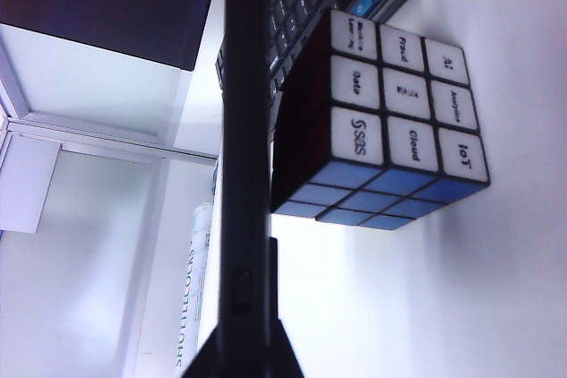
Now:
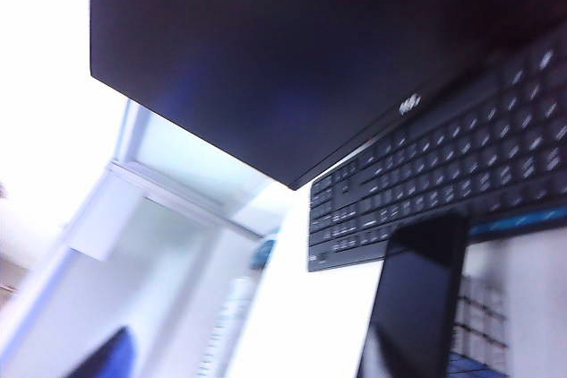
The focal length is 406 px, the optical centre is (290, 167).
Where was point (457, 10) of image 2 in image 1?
out of view
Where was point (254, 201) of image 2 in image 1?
[184, 114]
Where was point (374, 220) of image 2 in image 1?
[277, 56]
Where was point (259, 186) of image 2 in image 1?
[178, 93]
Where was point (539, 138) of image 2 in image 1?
out of view
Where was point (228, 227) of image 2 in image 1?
[174, 157]
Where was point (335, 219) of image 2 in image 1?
hidden
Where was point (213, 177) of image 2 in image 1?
[127, 102]
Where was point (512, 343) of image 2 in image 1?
[482, 124]
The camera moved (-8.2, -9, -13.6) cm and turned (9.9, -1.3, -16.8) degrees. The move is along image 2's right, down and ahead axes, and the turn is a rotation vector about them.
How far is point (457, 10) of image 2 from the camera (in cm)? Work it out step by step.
Match in image 1: out of view, so can't triangulate
Estimated depth ~ 29.0 cm
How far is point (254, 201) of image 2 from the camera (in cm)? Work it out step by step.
Match in image 1: (184, 114)
Lens distortion: small
Corrected for the turn = (184, 114) rotated by (-9.9, 1.3, 16.8) degrees = (204, 157)
Shift in x = 204 - 254 = -50 px
Pixels from centre = 204 - 290 = -86 px
Depth = (focal length * move right - pixels from centre * move ahead) / shift = (406 * (-8.2) - (-86) * (-13.6)) / (-50) = (-3329.2 - 1169.6) / (-50) = -4498.8 / (-50) = 90.0 cm
